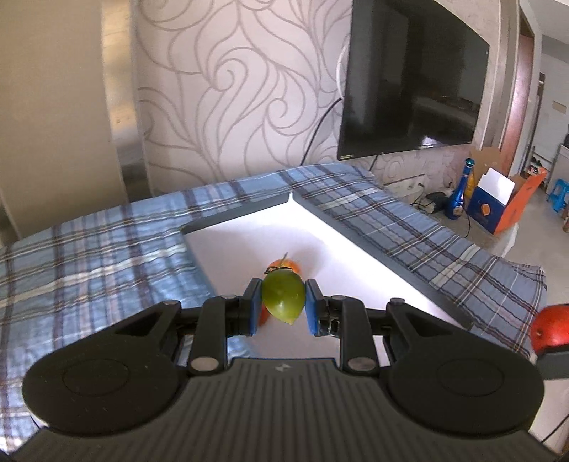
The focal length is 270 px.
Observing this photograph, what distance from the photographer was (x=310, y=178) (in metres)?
0.505

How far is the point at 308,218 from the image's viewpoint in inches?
14.58

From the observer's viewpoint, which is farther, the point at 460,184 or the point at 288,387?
the point at 460,184

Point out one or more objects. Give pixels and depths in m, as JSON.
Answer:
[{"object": "white tray", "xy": [359, 256], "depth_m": 0.307}, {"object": "blue bottle", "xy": [460, 192], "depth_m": 1.054}, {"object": "television", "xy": [409, 81], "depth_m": 0.628}, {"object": "green pointed fruit", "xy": [282, 299], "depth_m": 0.137}]

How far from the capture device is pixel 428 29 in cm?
54.8

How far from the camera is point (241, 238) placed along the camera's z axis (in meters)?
0.346

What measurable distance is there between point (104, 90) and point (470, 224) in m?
1.464

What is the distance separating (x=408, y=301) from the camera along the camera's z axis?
0.256 metres

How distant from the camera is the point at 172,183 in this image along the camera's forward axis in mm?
554

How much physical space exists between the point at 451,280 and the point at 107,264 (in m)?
0.457

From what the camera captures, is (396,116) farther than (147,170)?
Yes

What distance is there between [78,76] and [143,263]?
344 mm

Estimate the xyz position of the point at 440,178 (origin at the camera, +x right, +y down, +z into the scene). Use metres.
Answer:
(0.804, -0.234, 1.184)

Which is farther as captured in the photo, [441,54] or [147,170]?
[441,54]

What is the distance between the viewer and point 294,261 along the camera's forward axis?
32.3 cm

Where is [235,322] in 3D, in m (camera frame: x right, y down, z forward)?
(-0.019, 0.039, 0.100)

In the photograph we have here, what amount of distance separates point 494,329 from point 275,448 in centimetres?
31.9

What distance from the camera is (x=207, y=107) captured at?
0.504 m
